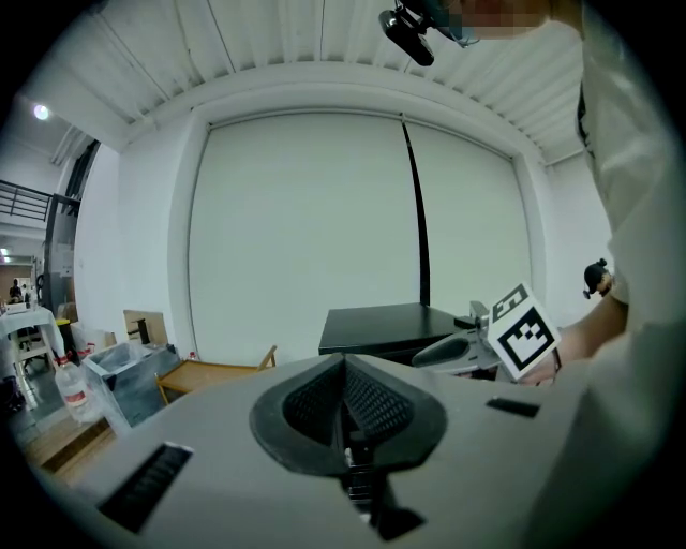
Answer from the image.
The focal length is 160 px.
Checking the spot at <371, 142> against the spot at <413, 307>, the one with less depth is the spot at <413, 307>.
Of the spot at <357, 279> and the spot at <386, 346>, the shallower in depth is the spot at <386, 346>.
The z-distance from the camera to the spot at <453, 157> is 1.24 metres.
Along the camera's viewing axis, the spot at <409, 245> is 1.17 metres out.
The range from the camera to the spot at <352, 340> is 0.34 metres.
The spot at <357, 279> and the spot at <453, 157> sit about 1.62 metres from each other.
